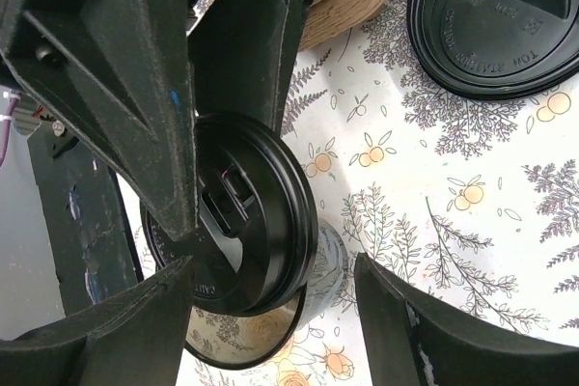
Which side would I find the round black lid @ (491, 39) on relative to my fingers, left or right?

Right.

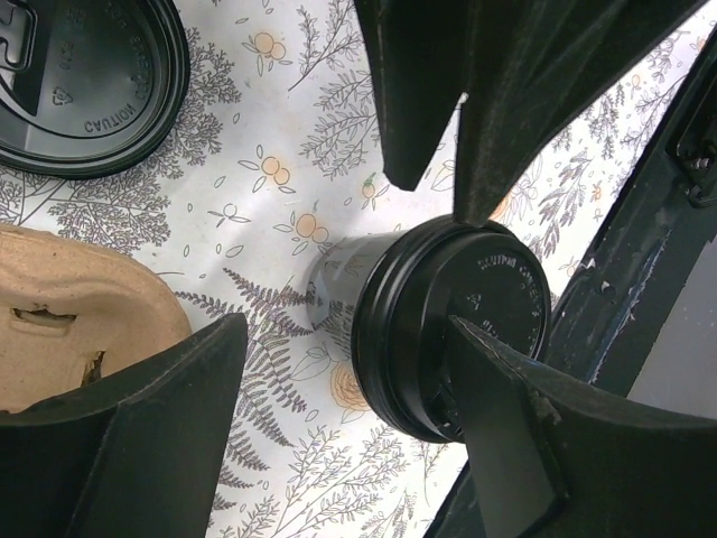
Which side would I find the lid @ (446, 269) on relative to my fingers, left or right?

Right.

